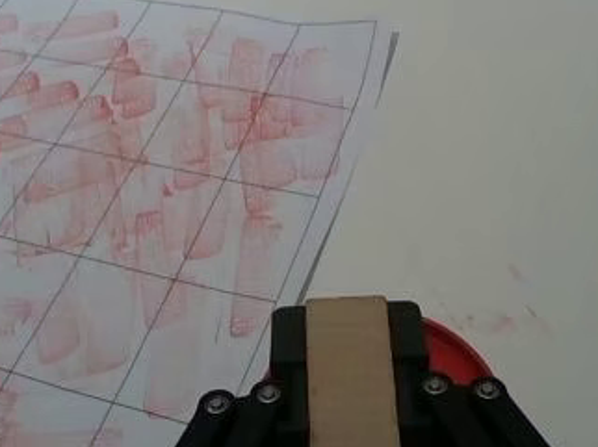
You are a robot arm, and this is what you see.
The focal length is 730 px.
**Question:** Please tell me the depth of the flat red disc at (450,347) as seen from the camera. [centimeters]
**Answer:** About 17.7cm.

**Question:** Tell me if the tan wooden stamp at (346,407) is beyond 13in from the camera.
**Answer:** No

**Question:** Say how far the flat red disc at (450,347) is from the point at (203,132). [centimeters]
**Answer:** The distance is about 12.0cm.

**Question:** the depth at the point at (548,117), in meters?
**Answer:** The point at (548,117) sits about 0.241m away.

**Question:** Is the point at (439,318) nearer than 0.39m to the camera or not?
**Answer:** Yes

